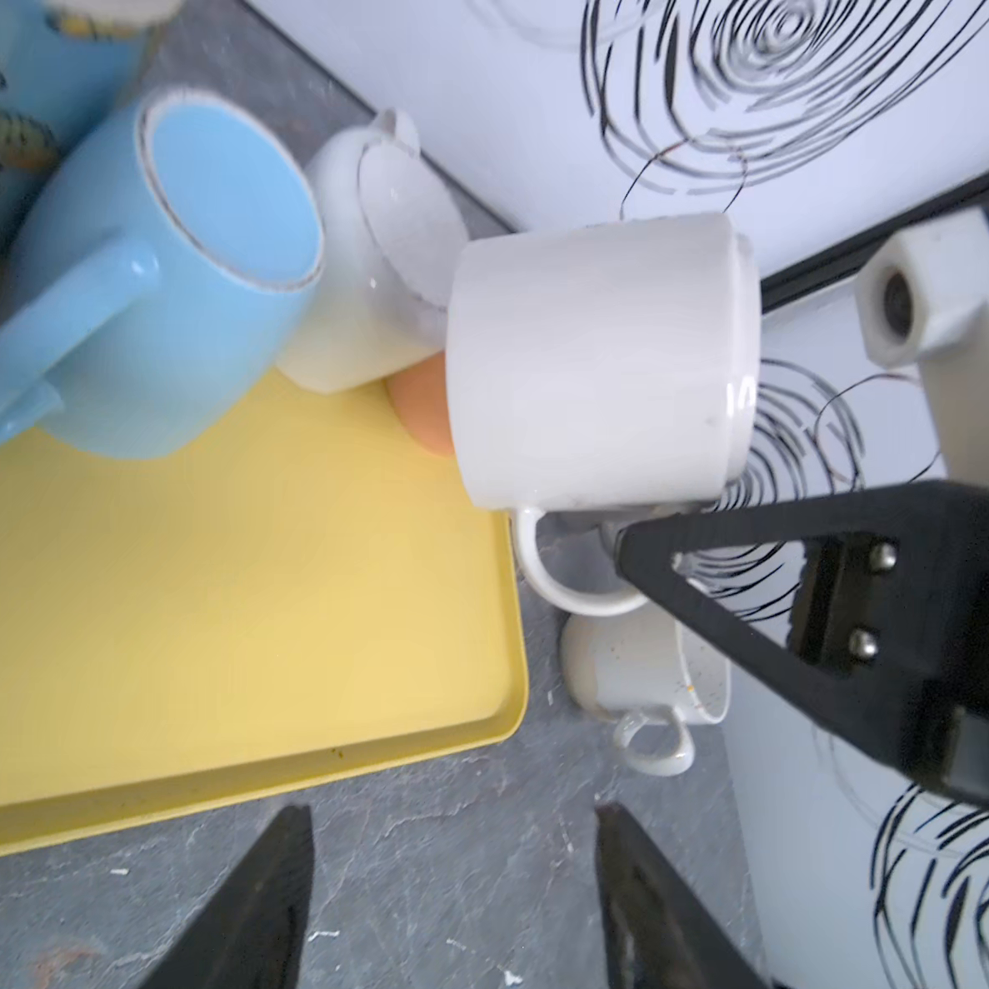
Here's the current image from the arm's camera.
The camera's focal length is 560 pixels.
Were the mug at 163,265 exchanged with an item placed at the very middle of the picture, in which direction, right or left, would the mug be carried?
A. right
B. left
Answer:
A.
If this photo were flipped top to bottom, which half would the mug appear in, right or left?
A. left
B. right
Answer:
A.
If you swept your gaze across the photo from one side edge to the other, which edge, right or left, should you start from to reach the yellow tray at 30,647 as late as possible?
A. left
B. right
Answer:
B.
